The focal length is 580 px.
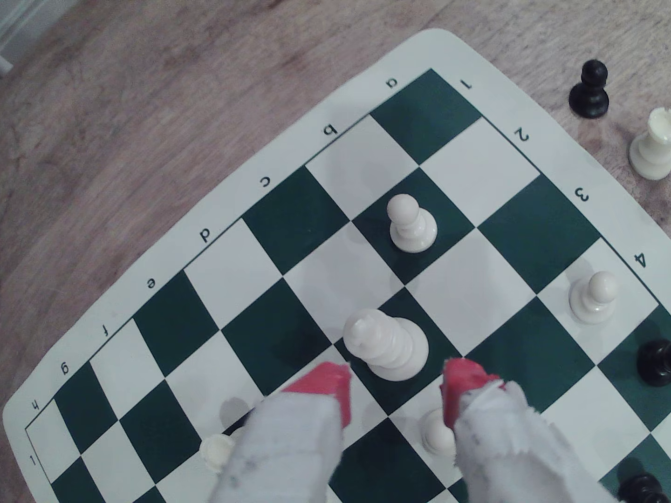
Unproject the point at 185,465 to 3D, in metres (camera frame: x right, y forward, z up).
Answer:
(-0.070, 0.234, -0.096)

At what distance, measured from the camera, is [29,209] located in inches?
12.36

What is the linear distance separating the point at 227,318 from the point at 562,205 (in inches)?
5.90

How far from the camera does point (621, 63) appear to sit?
23.1 centimetres

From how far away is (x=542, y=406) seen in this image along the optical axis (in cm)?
20.0

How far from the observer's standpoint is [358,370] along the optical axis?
0.224 meters

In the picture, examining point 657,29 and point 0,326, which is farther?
point 0,326

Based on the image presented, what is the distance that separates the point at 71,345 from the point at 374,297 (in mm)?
166

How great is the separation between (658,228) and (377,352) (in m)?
0.128

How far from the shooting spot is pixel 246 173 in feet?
0.878

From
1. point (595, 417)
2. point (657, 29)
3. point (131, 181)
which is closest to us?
point (595, 417)

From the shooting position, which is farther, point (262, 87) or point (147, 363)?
point (262, 87)

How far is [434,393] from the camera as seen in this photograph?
0.213 m

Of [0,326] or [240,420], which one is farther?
[0,326]

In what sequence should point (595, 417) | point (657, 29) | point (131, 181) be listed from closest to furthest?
point (595, 417) < point (657, 29) < point (131, 181)

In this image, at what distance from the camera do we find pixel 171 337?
25.3 cm

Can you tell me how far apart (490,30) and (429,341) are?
0.507 feet

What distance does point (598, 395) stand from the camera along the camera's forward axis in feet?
0.637

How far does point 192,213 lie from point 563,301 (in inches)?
6.80

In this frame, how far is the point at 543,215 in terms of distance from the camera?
220 millimetres

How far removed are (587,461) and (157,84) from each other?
29.3cm

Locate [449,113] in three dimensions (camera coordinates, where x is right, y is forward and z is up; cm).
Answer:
(5.0, 24.7, 6.2)

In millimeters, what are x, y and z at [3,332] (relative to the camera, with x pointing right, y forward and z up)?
(-213, 294, -49)
